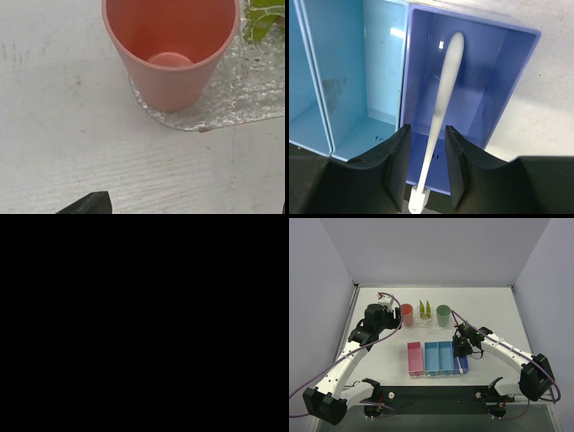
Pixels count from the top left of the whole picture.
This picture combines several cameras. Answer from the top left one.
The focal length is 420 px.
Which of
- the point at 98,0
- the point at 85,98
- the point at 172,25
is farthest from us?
the point at 98,0

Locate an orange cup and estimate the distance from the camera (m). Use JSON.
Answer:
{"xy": [172, 25], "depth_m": 0.364}

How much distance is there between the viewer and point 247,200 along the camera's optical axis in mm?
363

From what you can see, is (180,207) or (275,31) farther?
(275,31)

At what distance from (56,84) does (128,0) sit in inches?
5.07

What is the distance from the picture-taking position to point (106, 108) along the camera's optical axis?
0.40 metres

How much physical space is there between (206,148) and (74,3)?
0.616 feet

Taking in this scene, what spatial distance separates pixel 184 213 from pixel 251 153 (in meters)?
0.08

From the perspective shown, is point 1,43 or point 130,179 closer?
point 130,179

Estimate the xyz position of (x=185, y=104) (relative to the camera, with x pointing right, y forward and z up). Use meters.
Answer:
(0.039, 0.370, 0.002)

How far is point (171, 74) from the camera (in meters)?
0.27

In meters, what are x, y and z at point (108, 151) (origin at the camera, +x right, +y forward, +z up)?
(-0.030, 0.383, -0.040)

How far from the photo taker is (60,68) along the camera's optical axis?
408 mm

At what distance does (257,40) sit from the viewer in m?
0.40

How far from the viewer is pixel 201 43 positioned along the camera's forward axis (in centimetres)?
36.3

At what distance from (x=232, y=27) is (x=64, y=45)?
195 mm

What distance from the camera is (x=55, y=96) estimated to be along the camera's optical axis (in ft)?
1.31

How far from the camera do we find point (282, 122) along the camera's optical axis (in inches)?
15.09
